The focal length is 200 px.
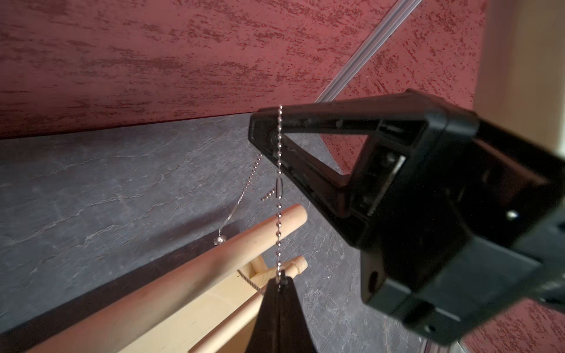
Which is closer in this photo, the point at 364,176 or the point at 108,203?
the point at 364,176

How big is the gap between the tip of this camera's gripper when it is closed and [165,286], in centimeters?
5.5

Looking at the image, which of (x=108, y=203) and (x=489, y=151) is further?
(x=108, y=203)

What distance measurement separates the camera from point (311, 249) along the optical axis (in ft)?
1.499

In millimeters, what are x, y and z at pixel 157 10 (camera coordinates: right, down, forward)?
(-156, -196, 251)

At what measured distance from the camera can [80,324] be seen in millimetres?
80

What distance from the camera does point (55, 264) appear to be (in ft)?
0.803

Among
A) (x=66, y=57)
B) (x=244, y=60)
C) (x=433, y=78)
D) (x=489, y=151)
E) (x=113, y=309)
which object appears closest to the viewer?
(x=489, y=151)

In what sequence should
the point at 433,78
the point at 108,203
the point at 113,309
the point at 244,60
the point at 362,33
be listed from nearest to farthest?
1. the point at 113,309
2. the point at 108,203
3. the point at 244,60
4. the point at 433,78
5. the point at 362,33

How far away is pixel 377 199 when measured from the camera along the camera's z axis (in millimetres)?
83

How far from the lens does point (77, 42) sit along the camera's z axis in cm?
23.8

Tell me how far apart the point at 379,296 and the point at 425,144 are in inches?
2.08

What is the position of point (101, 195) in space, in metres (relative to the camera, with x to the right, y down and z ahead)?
(-0.269, 0.028, 0.299)

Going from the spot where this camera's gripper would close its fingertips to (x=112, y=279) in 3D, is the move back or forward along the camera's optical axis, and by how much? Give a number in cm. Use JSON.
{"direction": "forward", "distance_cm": 17.0}

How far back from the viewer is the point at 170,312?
0.304ft

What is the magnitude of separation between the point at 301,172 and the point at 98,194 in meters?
0.342

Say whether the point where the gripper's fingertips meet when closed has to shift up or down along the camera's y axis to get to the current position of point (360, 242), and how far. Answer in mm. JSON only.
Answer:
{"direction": "up", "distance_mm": 20}

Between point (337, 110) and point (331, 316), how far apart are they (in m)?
0.448

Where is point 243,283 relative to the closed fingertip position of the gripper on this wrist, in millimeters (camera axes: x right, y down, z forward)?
(-64, 126, 251)

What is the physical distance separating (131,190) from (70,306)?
151mm

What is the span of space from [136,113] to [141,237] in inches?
8.43

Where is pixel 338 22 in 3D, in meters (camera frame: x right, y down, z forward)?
(0.129, -0.318, 0.440)

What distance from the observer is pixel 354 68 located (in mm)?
606

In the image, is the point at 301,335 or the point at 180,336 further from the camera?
the point at 180,336

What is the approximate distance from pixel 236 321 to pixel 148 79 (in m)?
0.353

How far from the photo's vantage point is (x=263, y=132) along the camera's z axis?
0.107m

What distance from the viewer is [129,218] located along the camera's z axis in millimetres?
304
